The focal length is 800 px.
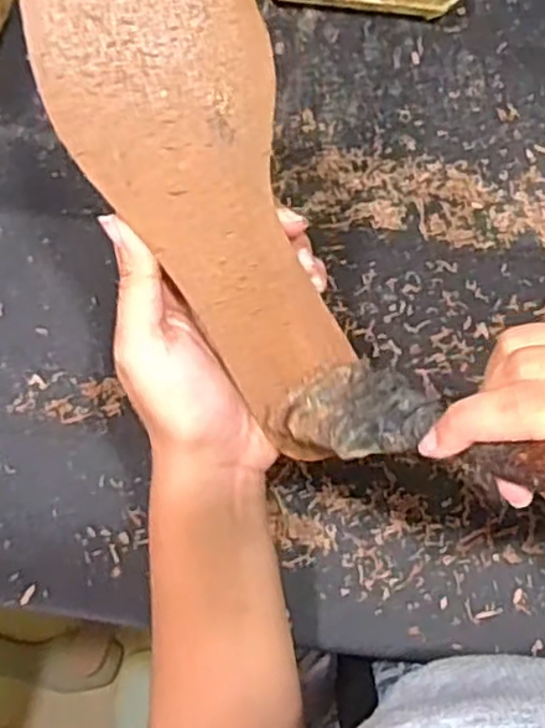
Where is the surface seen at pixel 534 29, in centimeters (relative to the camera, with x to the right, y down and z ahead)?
(16.6, -21.2, 47.7)

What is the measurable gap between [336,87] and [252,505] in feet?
0.949

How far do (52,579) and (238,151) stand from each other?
0.880ft

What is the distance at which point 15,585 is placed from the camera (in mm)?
465

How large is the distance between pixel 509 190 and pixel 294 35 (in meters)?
0.168

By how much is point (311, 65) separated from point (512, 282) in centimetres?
19.1

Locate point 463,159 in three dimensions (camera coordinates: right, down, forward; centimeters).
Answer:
(12.3, -13.1, 49.1)

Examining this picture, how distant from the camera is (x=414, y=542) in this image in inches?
17.03

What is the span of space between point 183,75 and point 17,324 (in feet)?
0.767

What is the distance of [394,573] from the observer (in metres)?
0.432

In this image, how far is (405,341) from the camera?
1.491ft

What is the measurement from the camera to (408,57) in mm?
494

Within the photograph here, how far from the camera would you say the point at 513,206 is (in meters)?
0.477

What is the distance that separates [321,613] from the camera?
43.6cm

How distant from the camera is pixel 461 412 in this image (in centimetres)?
25.2

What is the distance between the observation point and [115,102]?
0.307 m

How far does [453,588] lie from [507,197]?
0.237 meters

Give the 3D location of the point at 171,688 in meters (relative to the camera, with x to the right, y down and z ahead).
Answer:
(-0.040, 0.139, 0.361)
